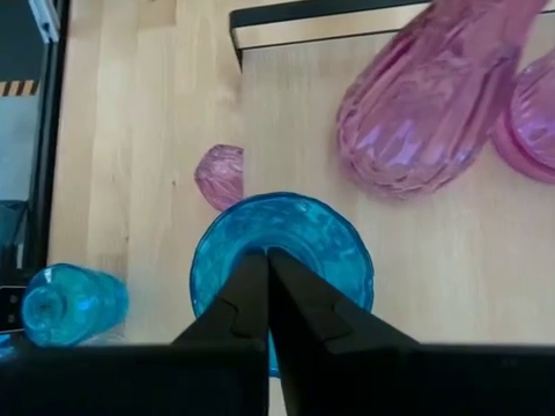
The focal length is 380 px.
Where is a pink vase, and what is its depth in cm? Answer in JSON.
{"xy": [427, 97], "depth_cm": 14.1}
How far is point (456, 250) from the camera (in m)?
0.19
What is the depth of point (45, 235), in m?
0.41
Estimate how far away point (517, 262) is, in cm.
18.5
